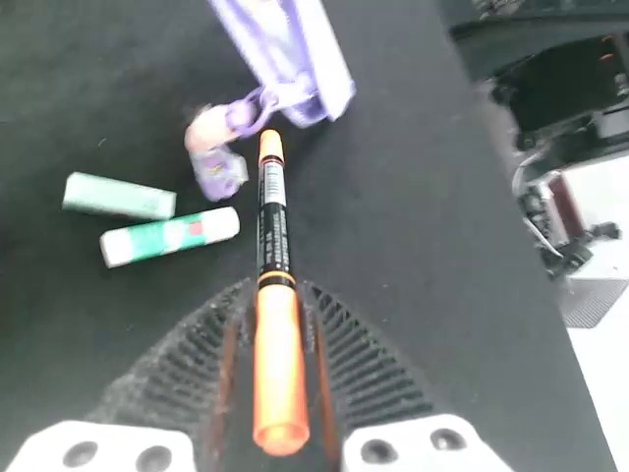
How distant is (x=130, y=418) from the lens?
0.082 meters

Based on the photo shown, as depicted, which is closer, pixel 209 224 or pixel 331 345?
pixel 331 345

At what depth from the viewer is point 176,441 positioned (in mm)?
75

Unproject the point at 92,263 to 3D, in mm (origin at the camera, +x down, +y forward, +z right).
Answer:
(20, 274, -132)

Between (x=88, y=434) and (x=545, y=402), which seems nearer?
(x=88, y=434)

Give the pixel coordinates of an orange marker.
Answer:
(270,226)

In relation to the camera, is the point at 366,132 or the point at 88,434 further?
the point at 366,132

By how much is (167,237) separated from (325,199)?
130 mm

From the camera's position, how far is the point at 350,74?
1.265 feet

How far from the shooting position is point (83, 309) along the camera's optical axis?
0.878 ft

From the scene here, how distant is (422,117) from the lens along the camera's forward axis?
0.419 metres

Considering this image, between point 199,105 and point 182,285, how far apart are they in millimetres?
128

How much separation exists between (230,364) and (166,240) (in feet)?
0.662

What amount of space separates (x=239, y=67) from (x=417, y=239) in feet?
0.680

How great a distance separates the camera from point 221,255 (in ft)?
1.029

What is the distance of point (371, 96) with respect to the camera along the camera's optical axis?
393 mm

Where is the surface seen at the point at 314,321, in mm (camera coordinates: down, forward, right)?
(24, 115, 2)

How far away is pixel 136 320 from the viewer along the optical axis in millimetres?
281
